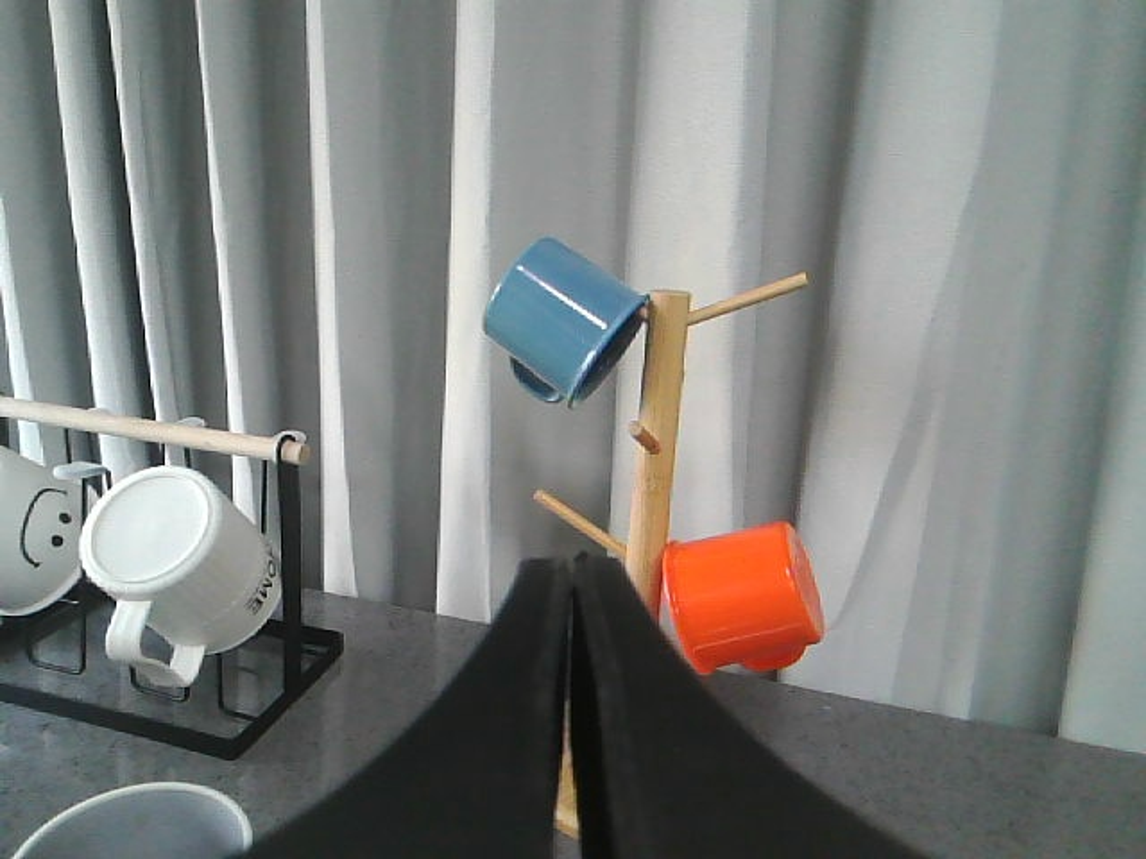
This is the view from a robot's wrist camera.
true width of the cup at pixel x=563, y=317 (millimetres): 76
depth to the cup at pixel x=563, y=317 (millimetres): 462
